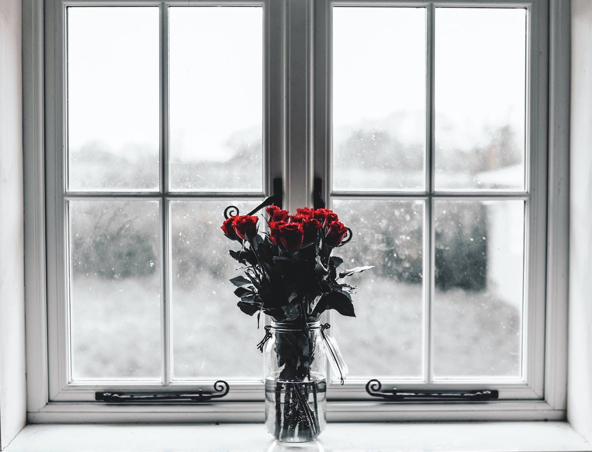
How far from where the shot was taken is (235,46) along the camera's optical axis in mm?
1267

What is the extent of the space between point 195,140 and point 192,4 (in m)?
0.34

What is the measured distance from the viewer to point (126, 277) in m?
1.28

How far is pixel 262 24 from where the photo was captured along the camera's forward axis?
4.13 feet

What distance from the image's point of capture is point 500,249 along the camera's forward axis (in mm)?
1287

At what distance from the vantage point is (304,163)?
1243 mm

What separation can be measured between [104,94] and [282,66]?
46cm

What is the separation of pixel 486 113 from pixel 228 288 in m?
0.81

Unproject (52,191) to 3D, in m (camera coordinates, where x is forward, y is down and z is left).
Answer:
(1.25, -0.09, 0.61)

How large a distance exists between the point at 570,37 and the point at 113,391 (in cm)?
146

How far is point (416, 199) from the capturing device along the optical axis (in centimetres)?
127

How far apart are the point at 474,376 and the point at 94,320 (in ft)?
3.28

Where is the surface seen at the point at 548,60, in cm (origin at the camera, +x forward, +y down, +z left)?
(126, -42, -64)

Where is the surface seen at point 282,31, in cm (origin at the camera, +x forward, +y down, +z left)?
(124, -49, 3)

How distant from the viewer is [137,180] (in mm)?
1271

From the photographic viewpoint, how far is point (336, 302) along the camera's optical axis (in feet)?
3.46

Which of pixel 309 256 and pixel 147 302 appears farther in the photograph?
pixel 147 302

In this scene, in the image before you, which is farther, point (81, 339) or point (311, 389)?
point (81, 339)

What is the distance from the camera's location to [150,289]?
127 cm

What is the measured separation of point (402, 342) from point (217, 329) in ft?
1.58

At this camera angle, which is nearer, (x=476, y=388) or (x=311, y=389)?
(x=311, y=389)
